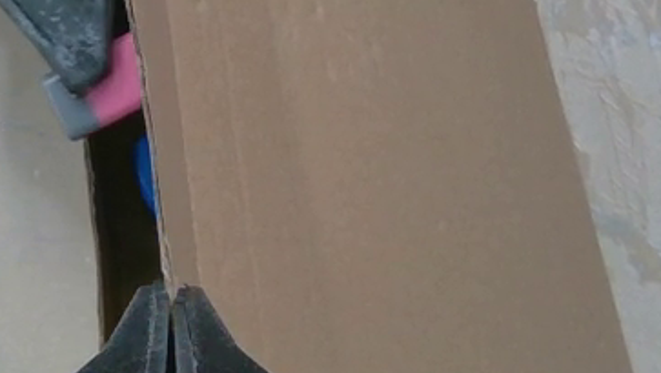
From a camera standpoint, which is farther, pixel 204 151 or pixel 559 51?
pixel 559 51

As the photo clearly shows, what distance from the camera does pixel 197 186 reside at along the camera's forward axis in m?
0.194

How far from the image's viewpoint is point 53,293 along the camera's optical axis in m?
0.333

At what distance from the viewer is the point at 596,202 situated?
0.392 meters

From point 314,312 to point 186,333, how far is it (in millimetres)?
107

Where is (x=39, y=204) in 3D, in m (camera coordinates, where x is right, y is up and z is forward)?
(-0.130, -0.009, 0.339)

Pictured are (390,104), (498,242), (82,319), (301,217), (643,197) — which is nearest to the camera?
(301,217)

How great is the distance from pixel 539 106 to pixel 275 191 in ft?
0.435

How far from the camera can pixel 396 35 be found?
268 mm

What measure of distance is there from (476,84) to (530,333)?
0.086 metres

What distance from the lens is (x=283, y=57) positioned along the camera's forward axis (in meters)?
0.232

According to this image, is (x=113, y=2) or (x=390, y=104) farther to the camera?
(x=390, y=104)

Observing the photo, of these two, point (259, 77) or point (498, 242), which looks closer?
point (259, 77)

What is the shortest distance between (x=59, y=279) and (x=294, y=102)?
0.163 meters

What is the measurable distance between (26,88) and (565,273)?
0.785ft

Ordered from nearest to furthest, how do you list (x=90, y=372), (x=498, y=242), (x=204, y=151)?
(x=90, y=372) → (x=204, y=151) → (x=498, y=242)

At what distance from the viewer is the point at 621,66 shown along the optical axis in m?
0.409

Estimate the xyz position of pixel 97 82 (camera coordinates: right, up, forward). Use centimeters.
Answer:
(-6.5, 2.9, 21.2)

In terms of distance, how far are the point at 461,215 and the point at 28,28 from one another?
14.9 centimetres

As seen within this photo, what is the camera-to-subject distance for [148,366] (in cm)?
9.9

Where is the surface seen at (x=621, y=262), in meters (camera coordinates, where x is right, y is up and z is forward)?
(0.128, -0.034, 0.388)

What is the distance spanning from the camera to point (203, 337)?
0.112 meters

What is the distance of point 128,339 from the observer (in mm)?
110
